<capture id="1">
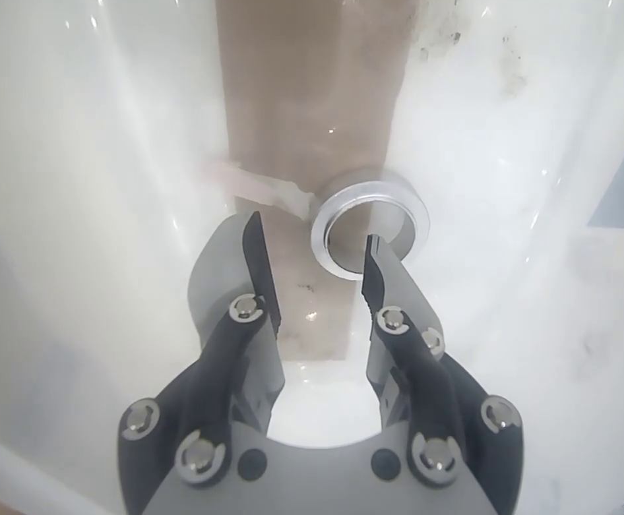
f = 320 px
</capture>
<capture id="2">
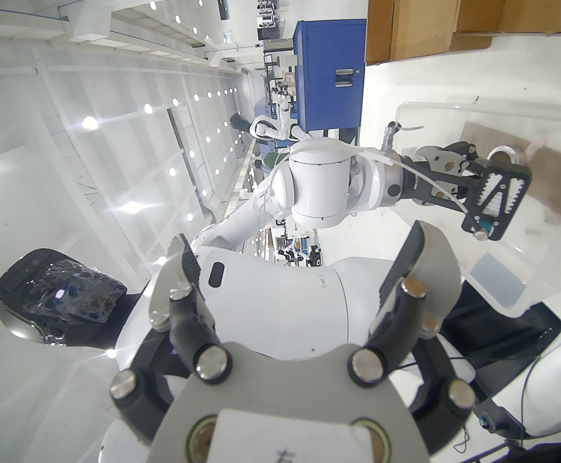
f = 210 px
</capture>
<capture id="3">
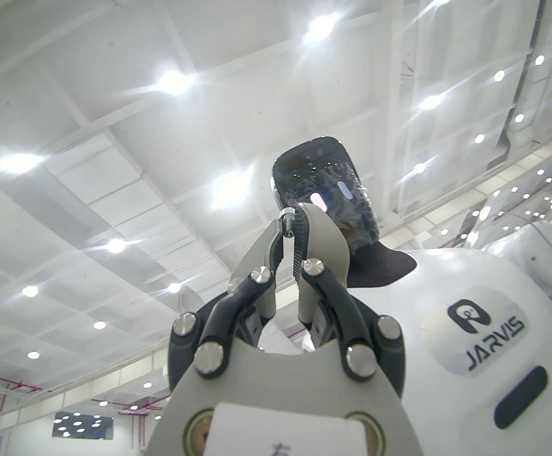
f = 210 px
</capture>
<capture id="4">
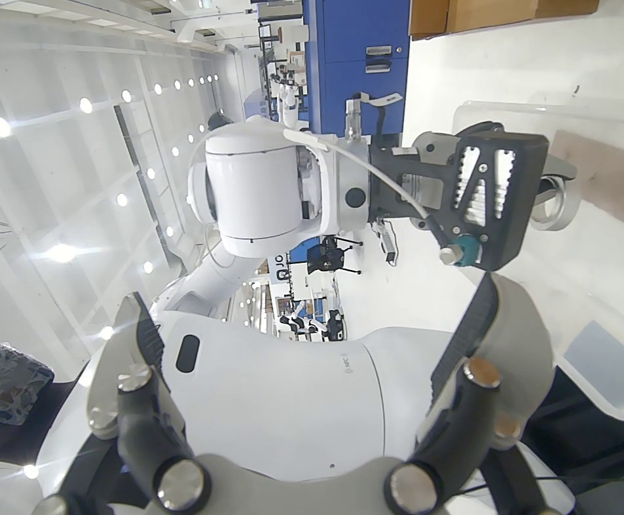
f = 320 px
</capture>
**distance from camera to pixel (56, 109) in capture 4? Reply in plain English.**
Pixel (56, 109) in capture 4 sits about 3.97 metres away.

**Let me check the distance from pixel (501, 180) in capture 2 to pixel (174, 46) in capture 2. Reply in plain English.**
Looks like 7.67 metres.

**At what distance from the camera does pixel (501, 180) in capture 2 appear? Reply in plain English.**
Roughly 0.17 metres.

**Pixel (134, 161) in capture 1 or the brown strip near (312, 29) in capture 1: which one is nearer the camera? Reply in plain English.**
The brown strip near (312, 29) in capture 1 sits closer.

